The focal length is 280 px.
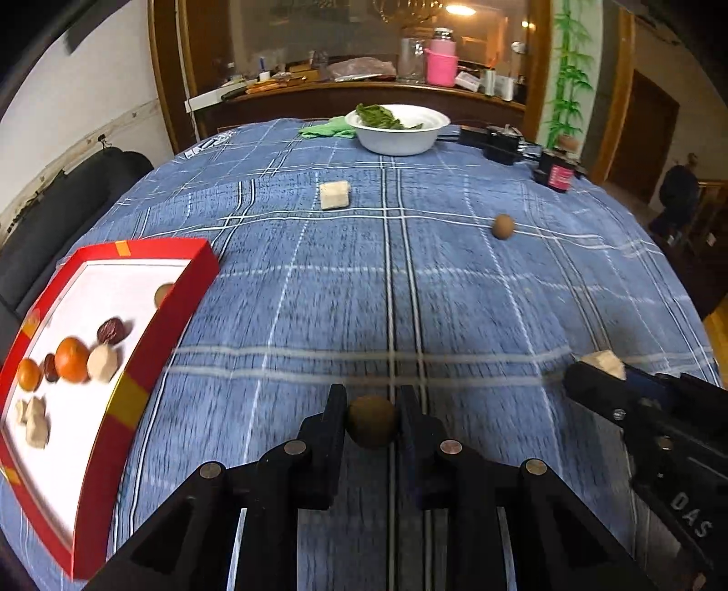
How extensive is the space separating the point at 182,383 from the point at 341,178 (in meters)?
0.24

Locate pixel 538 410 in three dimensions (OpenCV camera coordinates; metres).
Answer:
(0.094, 0.048, 0.127)

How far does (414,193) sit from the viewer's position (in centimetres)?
26.6

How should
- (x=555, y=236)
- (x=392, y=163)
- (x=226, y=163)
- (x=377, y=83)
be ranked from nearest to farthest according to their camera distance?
(x=555, y=236) < (x=392, y=163) < (x=226, y=163) < (x=377, y=83)

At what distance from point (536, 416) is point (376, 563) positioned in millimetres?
109

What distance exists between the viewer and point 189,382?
13.9cm

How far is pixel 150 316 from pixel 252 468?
0.17 meters

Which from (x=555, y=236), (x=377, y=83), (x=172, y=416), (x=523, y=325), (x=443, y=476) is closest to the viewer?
(x=443, y=476)

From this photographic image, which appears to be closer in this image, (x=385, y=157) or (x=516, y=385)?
(x=516, y=385)

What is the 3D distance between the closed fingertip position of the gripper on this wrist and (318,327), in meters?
0.05

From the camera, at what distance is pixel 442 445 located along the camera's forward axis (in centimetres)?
7.5

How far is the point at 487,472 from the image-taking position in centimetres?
6.2

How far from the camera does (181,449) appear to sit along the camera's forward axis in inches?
4.50

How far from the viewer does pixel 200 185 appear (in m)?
0.32

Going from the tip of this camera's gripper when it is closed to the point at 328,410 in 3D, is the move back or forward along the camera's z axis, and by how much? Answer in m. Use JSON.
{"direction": "back", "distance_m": 0.037}

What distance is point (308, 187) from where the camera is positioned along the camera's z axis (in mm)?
269

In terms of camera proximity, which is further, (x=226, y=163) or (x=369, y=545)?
(x=226, y=163)

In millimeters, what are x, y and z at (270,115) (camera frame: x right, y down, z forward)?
(-312, -680, 691)

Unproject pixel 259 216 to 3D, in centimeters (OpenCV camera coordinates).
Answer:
(-10.4, -10.4, 24.5)

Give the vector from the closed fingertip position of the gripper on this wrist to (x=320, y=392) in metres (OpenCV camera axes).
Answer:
(-0.023, 0.000, 0.008)

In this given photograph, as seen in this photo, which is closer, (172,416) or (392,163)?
(172,416)

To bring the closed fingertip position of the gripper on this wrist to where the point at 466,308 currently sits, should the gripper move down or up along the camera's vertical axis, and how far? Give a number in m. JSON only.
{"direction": "up", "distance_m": 0.044}

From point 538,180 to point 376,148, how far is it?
9.52 inches

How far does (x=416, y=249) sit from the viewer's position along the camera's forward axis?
0.688 feet

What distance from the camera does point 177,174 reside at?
36.7 centimetres

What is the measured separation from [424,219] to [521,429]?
19.0 cm
